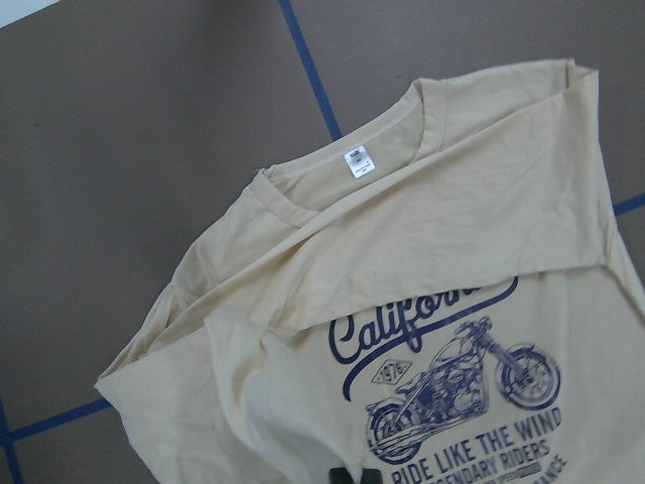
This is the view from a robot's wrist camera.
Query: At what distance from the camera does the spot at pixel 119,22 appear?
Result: 18.9 in
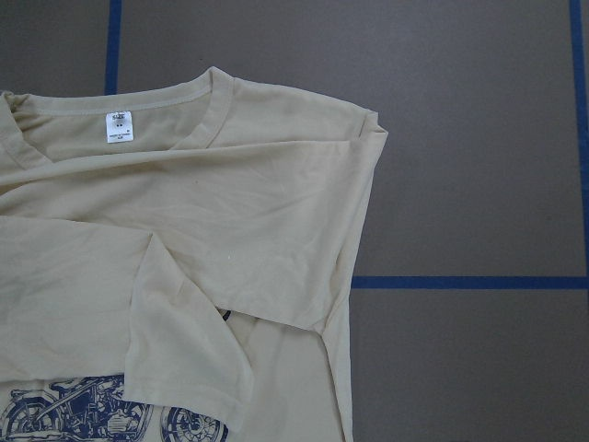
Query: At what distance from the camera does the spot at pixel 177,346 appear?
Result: 12.9 in
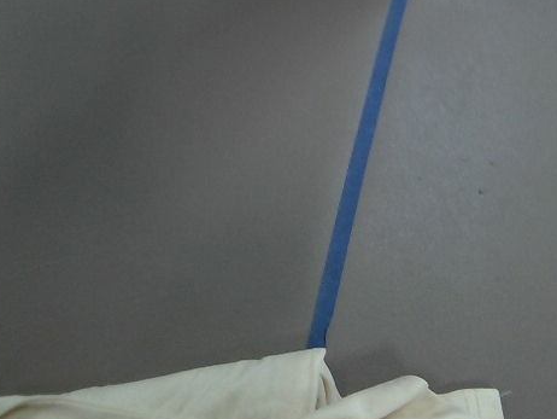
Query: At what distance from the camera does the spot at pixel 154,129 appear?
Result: 12.3 in
